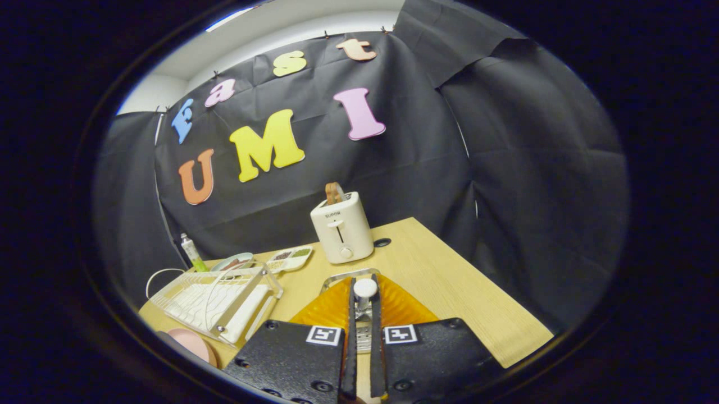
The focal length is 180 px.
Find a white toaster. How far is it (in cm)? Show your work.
Pixel: (340, 223)
Edge pixels: (318, 237), (367, 221)
Apparent size = sqrt((367 - 318)^2 + (237 - 221)^2) = 52 px
Real size ≈ 12.3 cm
Distance = focal length * real size / apparent size = 180 * 12.3 / 52 = 42.6 cm
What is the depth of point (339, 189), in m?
0.505
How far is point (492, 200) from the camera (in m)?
0.637
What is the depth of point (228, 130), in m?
0.630
